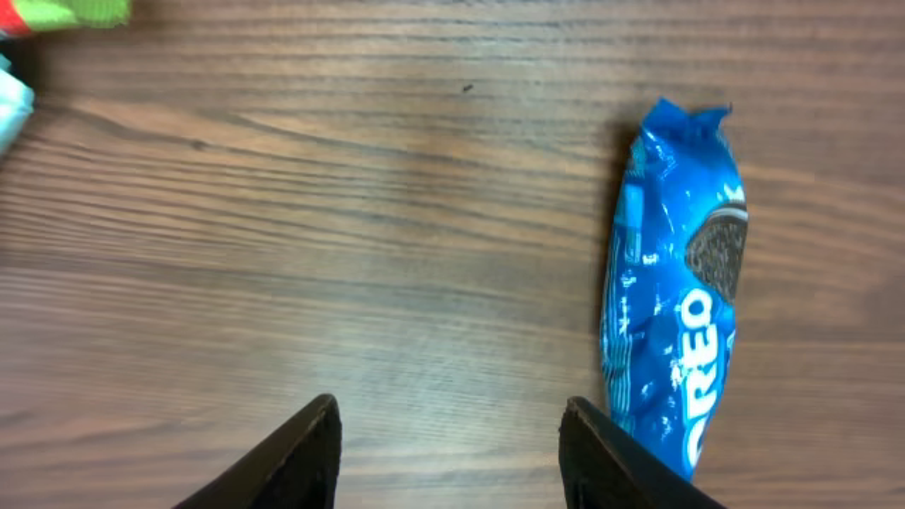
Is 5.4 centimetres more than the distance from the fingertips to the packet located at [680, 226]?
nope
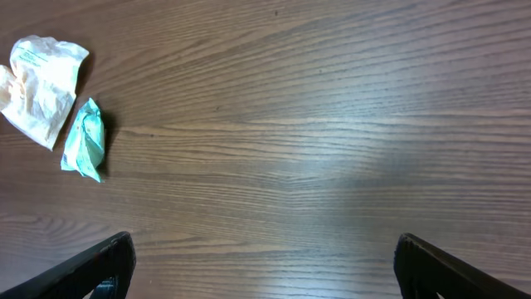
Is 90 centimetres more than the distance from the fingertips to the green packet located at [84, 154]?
yep
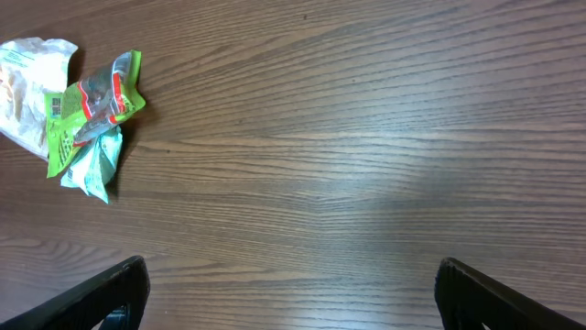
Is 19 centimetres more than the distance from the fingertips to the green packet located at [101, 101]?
nope
